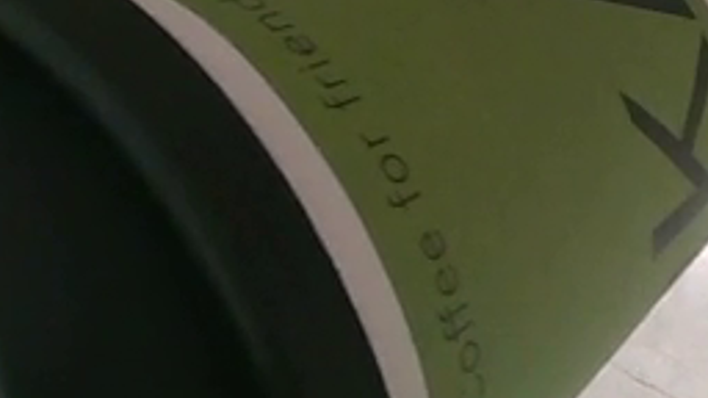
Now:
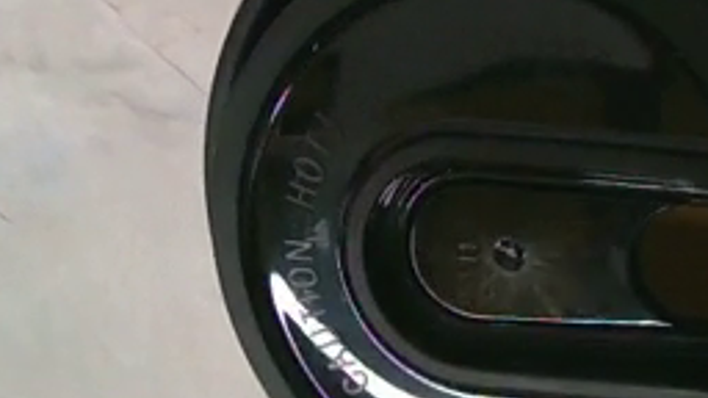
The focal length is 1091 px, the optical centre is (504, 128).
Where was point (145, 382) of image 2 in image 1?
out of view
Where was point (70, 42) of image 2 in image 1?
hidden
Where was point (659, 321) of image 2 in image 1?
moved
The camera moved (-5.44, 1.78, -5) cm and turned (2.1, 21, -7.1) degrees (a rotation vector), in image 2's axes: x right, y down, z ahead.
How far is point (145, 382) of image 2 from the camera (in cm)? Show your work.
In image 1: out of view, so can't triangulate
Estimated depth ≈ 30.0 cm
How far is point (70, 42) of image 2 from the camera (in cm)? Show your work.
In image 1: hidden, so can't triangulate
Estimated depth ≈ 28.0 cm
